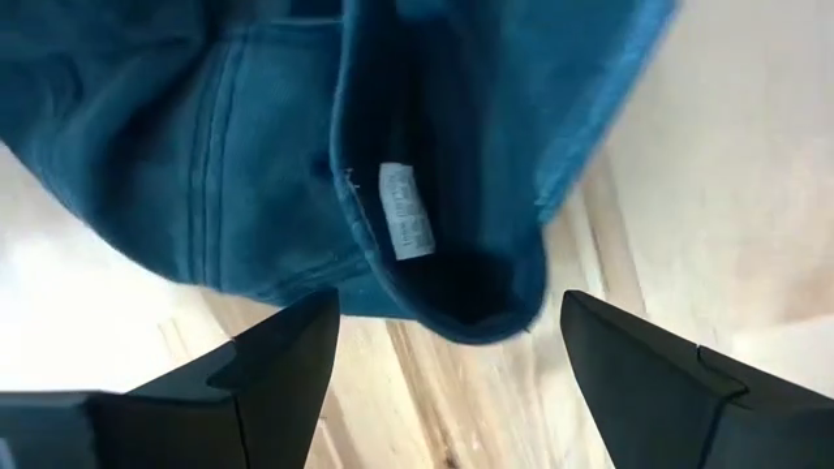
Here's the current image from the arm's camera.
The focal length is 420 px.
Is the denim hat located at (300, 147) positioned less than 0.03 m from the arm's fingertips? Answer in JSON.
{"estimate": false}
